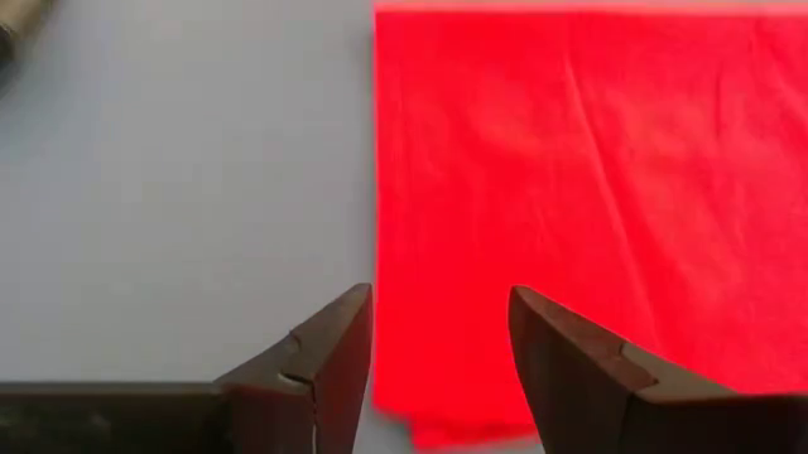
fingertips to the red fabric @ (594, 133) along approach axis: 10.9 cm
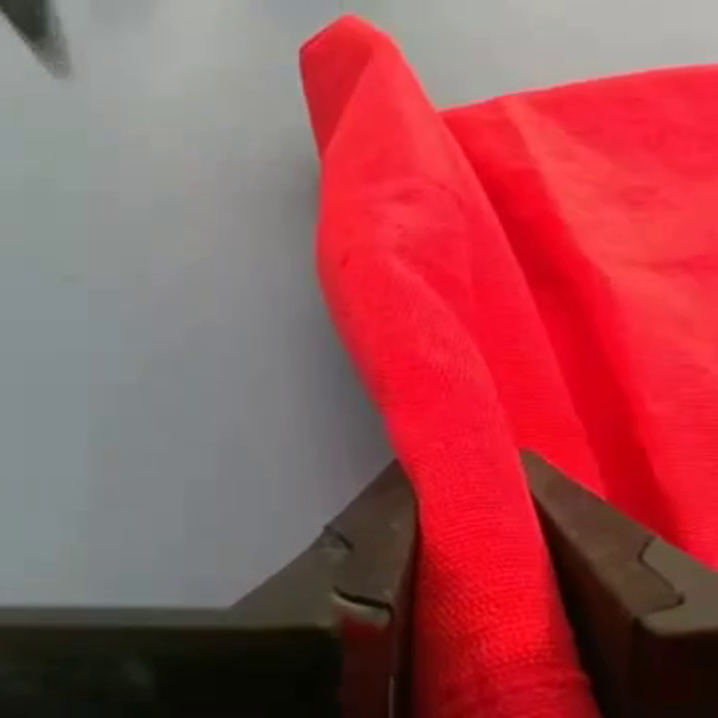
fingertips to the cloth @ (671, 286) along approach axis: 5.8 cm
